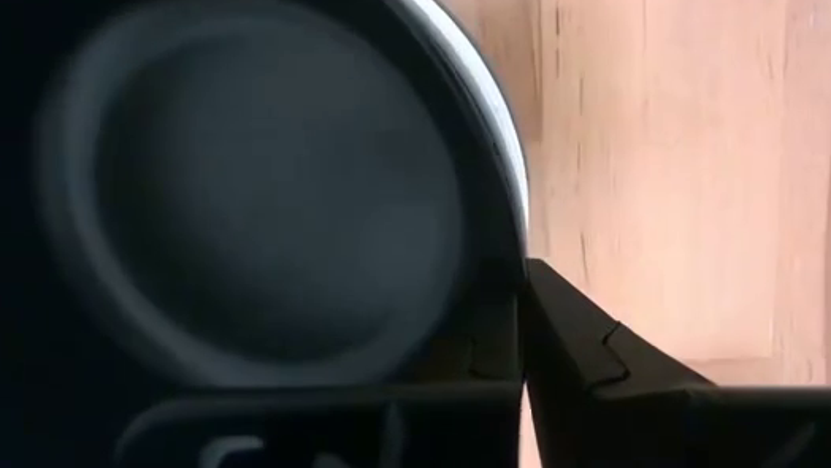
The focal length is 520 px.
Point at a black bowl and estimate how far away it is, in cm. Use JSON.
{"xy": [259, 187], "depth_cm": 14.8}
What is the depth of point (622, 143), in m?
0.21
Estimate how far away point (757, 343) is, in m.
0.23
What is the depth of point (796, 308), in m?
0.22
